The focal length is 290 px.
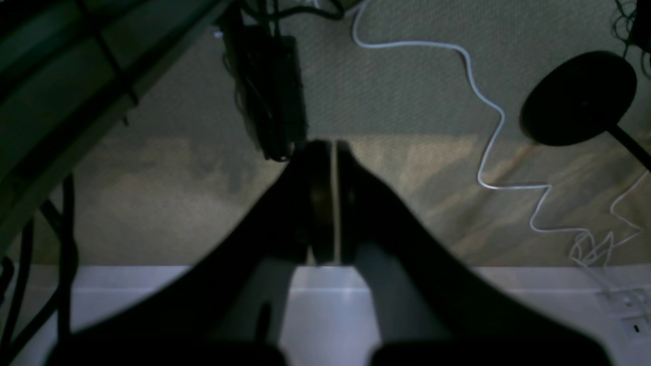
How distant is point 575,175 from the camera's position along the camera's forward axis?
0.790 m

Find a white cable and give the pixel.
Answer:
[498,130]

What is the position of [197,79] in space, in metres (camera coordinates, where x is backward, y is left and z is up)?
(-0.638, 0.274, 0.222)

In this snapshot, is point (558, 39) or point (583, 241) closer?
point (558, 39)

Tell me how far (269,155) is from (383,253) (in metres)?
0.681

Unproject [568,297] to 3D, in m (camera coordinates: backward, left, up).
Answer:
(-1.027, -0.876, -0.414)

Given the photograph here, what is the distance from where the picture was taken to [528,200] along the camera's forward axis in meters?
0.853

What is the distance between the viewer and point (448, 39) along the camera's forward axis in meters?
0.563

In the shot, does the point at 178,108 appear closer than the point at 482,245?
Yes

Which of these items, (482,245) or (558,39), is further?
(482,245)

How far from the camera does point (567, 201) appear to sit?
2.812ft

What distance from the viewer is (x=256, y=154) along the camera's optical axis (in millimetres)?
769

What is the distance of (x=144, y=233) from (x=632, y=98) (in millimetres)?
1384

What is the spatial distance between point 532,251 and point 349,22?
100.2 cm

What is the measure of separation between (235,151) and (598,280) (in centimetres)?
135.3

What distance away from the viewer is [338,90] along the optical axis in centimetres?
63.3

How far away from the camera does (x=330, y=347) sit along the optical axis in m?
1.026

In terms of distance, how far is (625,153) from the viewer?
74.0 centimetres
